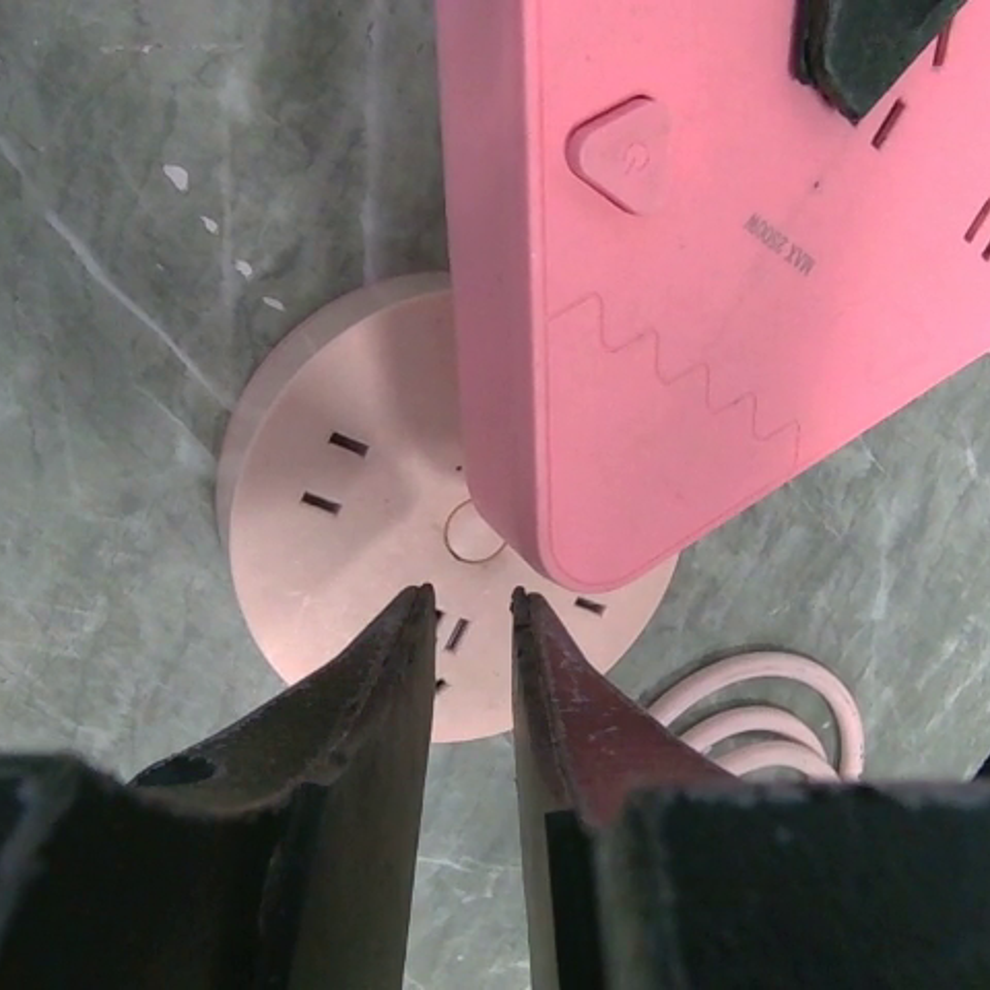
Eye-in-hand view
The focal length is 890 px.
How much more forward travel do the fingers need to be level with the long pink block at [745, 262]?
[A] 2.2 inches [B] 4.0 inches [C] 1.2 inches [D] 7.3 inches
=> [C]
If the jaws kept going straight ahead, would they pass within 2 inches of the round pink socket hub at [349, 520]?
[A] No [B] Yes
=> [B]
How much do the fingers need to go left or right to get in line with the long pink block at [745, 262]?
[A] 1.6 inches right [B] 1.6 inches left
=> [A]
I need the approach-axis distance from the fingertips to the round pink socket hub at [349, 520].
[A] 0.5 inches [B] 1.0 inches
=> [B]
